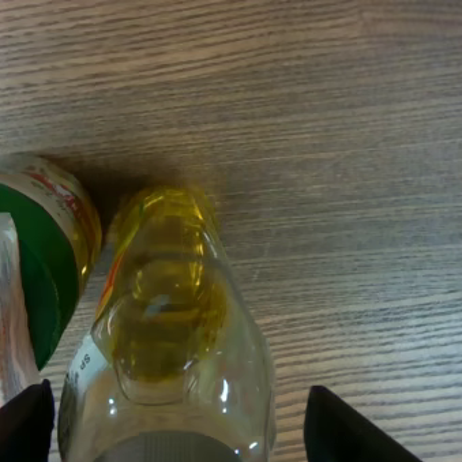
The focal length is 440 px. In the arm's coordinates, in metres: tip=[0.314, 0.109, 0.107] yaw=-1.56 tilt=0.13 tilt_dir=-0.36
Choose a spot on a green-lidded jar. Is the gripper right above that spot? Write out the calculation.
Green-lidded jar: pixel (23, 188)
Where the gripper would land: (177, 406)
Error right in the picture ≈ -0.047 m
Error up in the picture ≈ 0.037 m
Picture right, in the arm's axes = (cos(yaw), sin(yaw)) = (cos(-1.56), sin(-1.56)) = (0.011, -1.000)
Picture up, in the arm's axes = (-sin(yaw), cos(yaw)) = (1.000, 0.011)
Move = error right · picture right + error up · picture up = -0.047 · (0.011, -1.000) + 0.037 · (1.000, 0.011) = (0.036, 0.047) m
New position = tip + move = (0.314, 0.109) + (0.036, 0.047) = (0.350, 0.156) m
Distance to move = √(0.036² + 0.047²) = 0.059 m
Lined up (within 0.02 m)? 0.059 ≥ 0.02, so no
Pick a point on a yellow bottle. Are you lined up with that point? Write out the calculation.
Yellow bottle: pixel (169, 383)
Where the gripper would land: (177, 406)
Error right in the picture ≈ -0.001 m
Error up in the picture ≈ 0.005 m
Picture right, in the arm's axes = (cos(yaw), sin(yaw)) = (cos(-1.56), sin(-1.56)) = (0.011, -1.000)
Picture up, in the arm's axes = (-sin(yaw), cos(yaw)) = (1.000, 0.011)
Move = error right · picture right + error up · picture up = -0.001 · (0.011, -1.000) + 0.005 · (1.000, 0.011) = (0.005, 0.001) m
New position = tip + move = (0.314, 0.109) + (0.005, 0.001) = (0.319, 0.110) m
Distance to move = √(0.005² + 0.001²) = 0.005 m
Lined up (within 0.02 m)? 0.005 < 0.02, so yes
